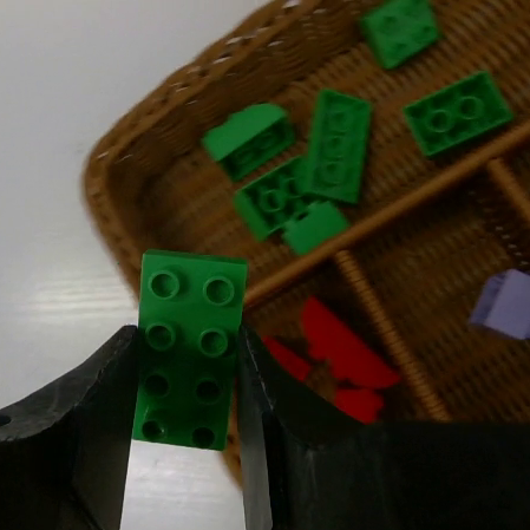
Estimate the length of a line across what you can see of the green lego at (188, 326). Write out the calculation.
Physical size ≈ 6.0 cm
Opposite edges: (175, 444), (196, 255)
Apparent size = √((196 - 175)² + (444 - 255)²) = 190 px
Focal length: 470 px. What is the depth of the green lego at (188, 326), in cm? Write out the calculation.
Distance from the camera = focal length × physical size / apparent size = 470 × 6.0 / 190 = 14.8 cm
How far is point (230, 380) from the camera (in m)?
0.142
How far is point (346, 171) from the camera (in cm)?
27.2
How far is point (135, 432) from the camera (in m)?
0.145
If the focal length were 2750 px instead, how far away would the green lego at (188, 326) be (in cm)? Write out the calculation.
Distance from the camera = focal length × physical size / apparent size = 2750 × 6.0 / 190 = 86.8 cm
